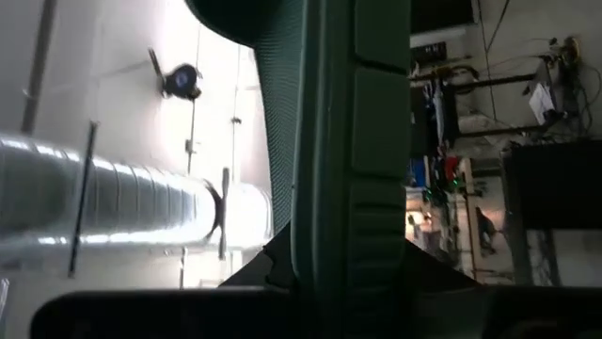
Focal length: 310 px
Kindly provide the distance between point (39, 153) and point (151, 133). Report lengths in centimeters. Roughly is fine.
116 centimeters
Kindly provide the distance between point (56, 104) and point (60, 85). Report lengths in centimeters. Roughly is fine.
14 centimeters
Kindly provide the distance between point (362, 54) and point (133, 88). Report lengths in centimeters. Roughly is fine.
283 centimeters
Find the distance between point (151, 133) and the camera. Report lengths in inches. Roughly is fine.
101 inches
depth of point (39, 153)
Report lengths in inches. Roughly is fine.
56 inches
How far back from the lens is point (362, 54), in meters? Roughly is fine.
0.07 meters
